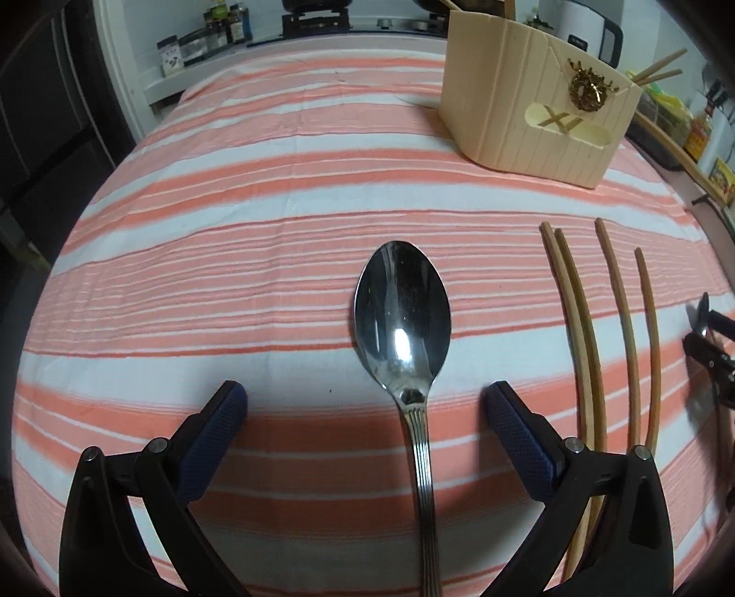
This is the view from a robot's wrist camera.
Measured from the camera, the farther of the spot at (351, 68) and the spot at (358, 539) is the spot at (351, 68).
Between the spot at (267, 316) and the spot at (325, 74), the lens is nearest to the spot at (267, 316).
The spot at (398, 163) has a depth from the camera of 18.8 centimeters.
